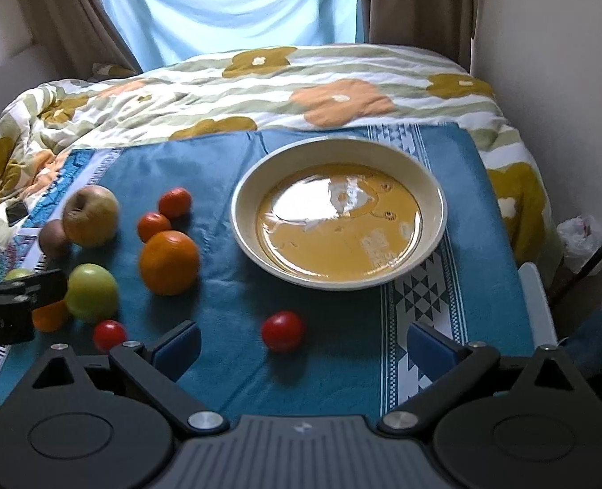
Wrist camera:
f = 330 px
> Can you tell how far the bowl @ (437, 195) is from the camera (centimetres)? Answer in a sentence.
It's about 29.4 cm away.
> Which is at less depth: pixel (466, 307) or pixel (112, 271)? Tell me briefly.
Pixel (466, 307), by the look of it.
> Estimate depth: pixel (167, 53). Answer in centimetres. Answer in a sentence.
The depth is 147.0 cm.
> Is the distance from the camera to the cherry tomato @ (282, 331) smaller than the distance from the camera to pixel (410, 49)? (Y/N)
Y.
